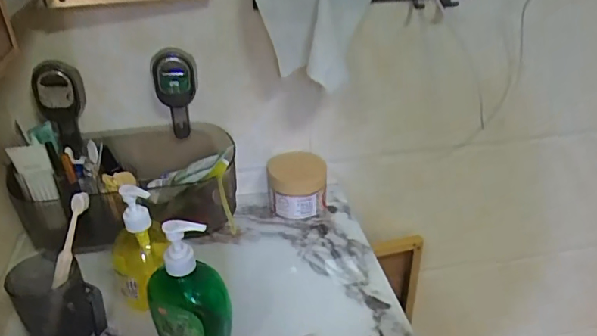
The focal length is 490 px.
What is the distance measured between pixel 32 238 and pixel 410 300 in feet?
2.573

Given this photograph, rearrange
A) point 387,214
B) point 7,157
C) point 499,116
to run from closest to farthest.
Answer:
1. point 7,157
2. point 499,116
3. point 387,214

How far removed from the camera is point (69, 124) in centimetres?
75.2

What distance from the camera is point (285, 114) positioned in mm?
819

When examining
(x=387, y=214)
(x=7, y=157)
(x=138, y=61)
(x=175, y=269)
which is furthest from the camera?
(x=387, y=214)

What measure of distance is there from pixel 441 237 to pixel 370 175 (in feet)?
0.795

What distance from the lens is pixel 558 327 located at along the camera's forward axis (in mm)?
1249

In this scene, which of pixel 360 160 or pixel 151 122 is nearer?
pixel 151 122

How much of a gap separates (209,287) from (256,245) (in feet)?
0.687

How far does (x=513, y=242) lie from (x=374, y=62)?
0.561 m

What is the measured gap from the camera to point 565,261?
3.715 ft

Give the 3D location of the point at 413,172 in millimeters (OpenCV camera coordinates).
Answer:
(213, 8, 915)

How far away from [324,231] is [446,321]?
57.3 cm

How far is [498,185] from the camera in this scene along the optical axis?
971 mm

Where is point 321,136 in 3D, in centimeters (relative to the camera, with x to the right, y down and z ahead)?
(3.9, -5.3, 84.6)

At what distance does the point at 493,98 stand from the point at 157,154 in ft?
1.880

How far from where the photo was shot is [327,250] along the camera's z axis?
0.733 metres

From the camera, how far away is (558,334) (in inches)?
49.59

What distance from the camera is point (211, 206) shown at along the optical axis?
75.6 cm

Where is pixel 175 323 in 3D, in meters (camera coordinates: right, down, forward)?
(-0.130, 0.165, 0.518)

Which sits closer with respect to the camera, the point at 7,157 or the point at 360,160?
the point at 7,157

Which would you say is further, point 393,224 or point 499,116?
point 393,224

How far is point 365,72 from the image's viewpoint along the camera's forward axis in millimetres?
755
